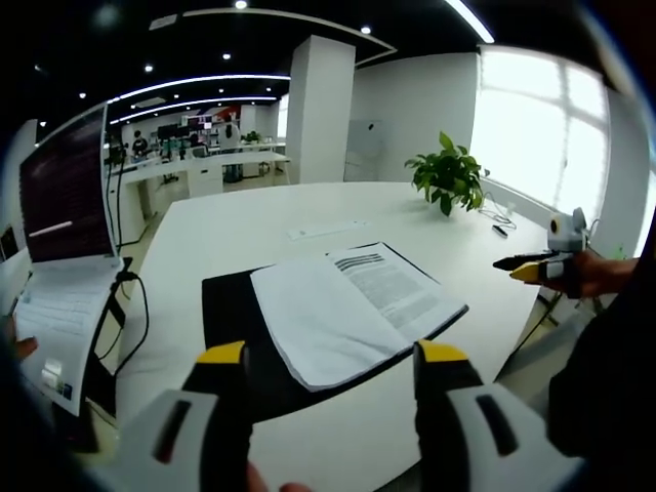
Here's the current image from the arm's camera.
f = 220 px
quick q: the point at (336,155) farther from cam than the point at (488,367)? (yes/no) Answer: Yes
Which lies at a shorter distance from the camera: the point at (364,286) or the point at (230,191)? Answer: Between the point at (364,286) and the point at (230,191), the one more in the foreground is the point at (364,286).
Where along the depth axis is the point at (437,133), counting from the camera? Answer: Measured from the camera, the point at (437,133) is 2.27 m away.
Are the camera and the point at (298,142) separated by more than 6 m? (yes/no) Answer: No
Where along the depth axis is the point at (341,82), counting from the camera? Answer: The point at (341,82) appears at a camera distance of 2.40 m.
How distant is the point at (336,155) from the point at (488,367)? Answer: Going straight from the point at (488,367) to the point at (336,155) covers 3.15 m.
